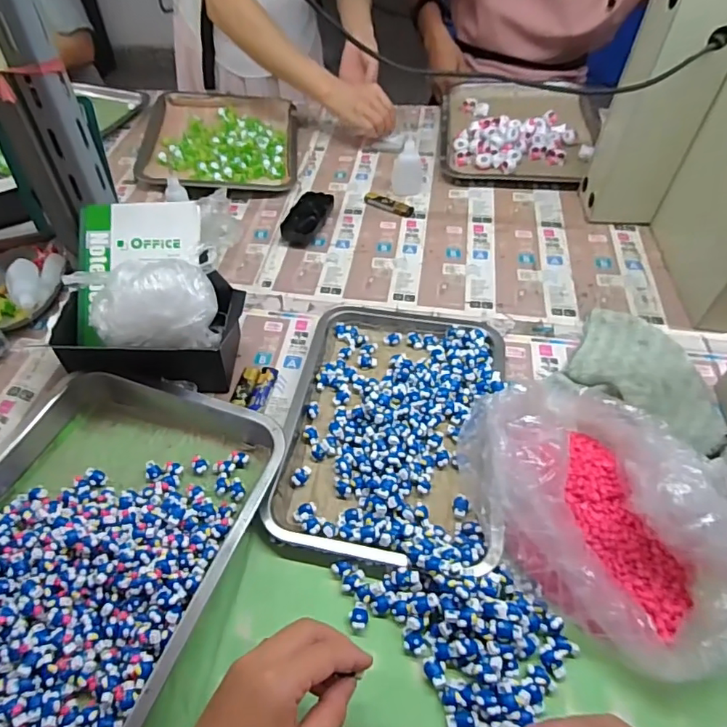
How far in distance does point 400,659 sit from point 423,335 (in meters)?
0.353

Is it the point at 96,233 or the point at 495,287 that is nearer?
the point at 96,233

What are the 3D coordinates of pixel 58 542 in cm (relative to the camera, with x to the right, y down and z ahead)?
(-26.7, 15.7, 40.6)

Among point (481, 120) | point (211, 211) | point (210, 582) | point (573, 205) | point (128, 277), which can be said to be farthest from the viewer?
point (481, 120)

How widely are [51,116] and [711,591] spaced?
2.335 feet

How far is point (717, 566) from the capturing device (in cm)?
39.6

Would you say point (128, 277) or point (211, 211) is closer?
point (128, 277)

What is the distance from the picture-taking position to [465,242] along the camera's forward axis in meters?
0.765

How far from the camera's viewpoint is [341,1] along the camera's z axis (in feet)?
3.424

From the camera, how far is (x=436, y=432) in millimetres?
524

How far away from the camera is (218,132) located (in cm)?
92.7

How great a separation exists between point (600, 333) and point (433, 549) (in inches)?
13.68

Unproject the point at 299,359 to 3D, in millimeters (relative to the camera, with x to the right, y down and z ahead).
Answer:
(-79, -3, 605)

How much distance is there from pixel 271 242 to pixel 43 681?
23.64 inches

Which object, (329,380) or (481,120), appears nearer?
(329,380)

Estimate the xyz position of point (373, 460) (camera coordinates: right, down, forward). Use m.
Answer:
(0.007, 0.094, 0.486)

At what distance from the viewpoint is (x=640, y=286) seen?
2.278 feet

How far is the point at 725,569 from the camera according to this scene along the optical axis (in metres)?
0.393

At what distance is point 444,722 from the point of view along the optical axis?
0.356 m

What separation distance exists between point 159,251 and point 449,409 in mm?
363

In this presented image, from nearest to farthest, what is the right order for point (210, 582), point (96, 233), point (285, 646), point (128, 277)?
1. point (285, 646)
2. point (210, 582)
3. point (128, 277)
4. point (96, 233)

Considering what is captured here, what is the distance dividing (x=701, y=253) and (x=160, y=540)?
73.2 cm

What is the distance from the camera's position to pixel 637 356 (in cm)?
59.5
